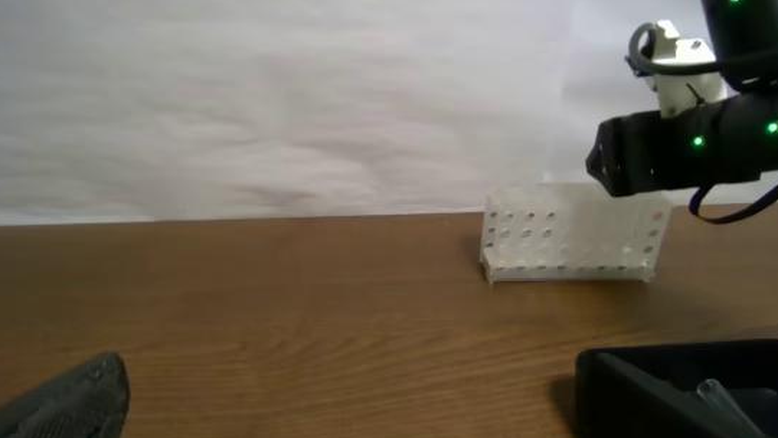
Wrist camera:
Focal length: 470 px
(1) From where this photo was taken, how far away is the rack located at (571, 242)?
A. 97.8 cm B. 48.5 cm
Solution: B. 48.5 cm
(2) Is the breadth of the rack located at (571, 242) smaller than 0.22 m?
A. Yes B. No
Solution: A. Yes
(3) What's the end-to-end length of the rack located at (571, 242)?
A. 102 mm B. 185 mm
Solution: B. 185 mm
